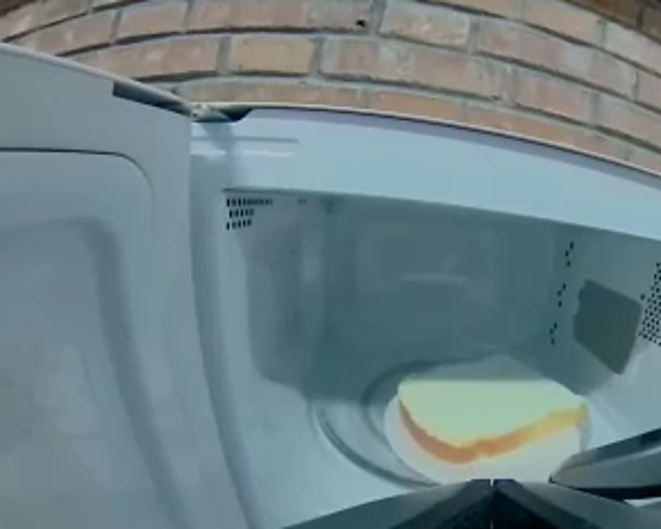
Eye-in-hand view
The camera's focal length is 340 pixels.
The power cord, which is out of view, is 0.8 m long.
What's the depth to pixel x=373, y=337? Roughly 41.4 cm
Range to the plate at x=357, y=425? Roughly 26.8 cm
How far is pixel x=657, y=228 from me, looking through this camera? Roughly 11.7 cm
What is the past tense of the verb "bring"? The past tense of "bring" is "brought".
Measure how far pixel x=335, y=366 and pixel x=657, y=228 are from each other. Roughly 31.5 cm
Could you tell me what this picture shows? An open white microwave in front of a brick wall holds what looks like a slice of bread on a white plate, with dark gripper fingers at the bottom edge.
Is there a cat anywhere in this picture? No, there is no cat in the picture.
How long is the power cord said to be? The power cord is said to be 0.8 m long.
